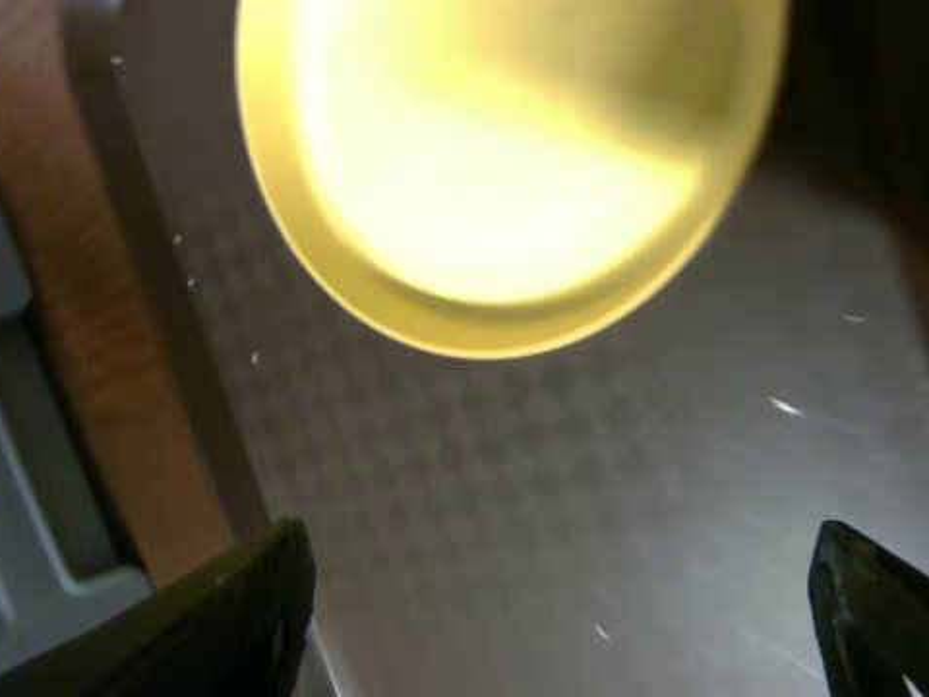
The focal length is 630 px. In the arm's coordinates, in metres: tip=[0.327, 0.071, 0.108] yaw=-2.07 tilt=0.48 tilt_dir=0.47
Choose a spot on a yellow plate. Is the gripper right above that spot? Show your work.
Yellow plate: pixel (502, 144)
Where the gripper would land: (697, 402)
Offset right in the image ≈ -0.066 m
Offset up in the image ≈ 0.081 m
Image right, in the arm's axes = (cos(yaw), sin(yaw)) = (cos(-2.07), sin(-2.07)) = (-0.479, -0.878)
Image up, in the arm's axes = (-sin(yaw), cos(yaw)) = (0.878, -0.479)
Move = offset right × image right + offset up × image up = -0.066 × (-0.479, -0.878) + 0.081 × (0.878, -0.479) = (0.103, 0.019) m
Goal = tip + move = (0.327, 0.071) + (0.103, 0.019) = (0.430, 0.090) m
Length of the move = √(0.103² + 0.019²) = 0.105 m
Lined up (within 0.02 m)? 0.105 ≥ 0.02, so no
